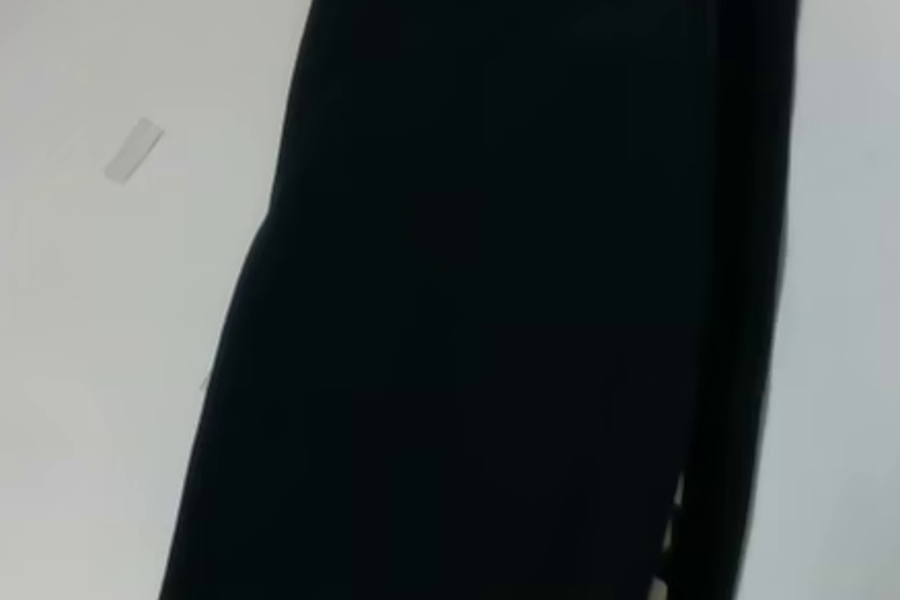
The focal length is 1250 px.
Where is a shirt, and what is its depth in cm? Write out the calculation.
Pixel: (494, 401)
Opposite edges: (214, 370), (750, 475)
Size in the image = sqrt((750 - 214)^2 + (475 - 370)^2) = 546 px
True size: about 21.1 cm
Depth = focal length * true size / size in the image = 1250 * 21.1 / 546 = 48.3 cm
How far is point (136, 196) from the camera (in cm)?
52.8
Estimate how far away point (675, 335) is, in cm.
47.2
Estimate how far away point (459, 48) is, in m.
0.536
